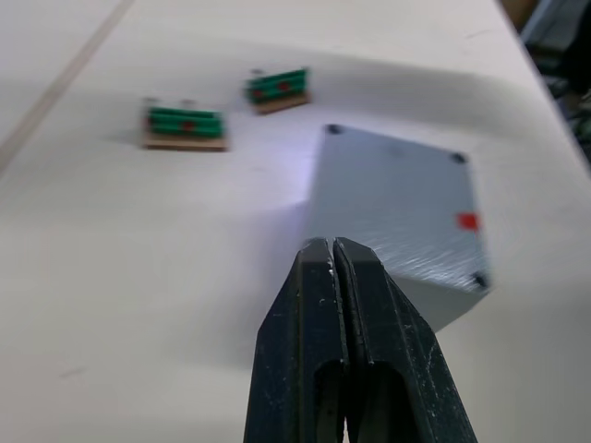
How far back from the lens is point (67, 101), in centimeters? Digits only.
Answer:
22.9
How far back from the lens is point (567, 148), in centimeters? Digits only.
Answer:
28.7
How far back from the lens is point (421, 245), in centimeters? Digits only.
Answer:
13.5
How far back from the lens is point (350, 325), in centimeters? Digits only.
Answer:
6.6
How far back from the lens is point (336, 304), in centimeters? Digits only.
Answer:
6.8
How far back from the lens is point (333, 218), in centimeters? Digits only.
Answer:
13.7
